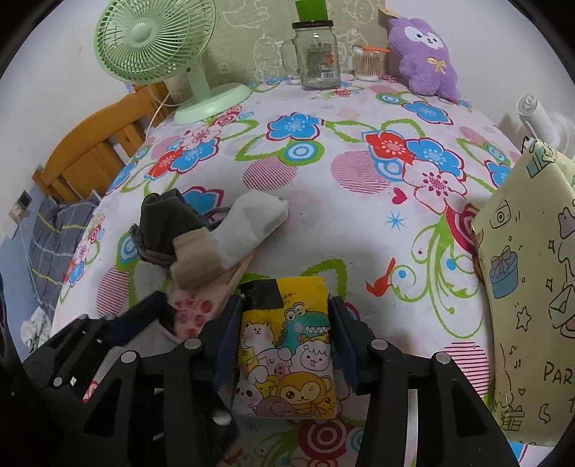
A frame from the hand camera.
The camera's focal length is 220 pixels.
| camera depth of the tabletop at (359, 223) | 16 cm. |
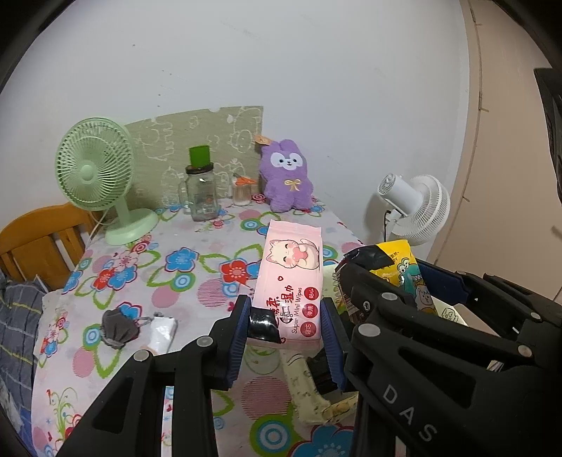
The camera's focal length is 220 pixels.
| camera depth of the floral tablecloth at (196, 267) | 39 cm. |
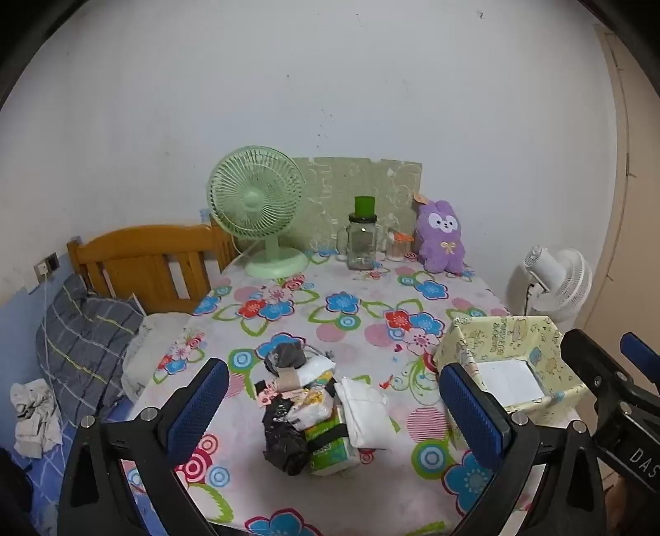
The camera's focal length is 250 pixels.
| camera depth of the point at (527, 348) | 33 cm. |
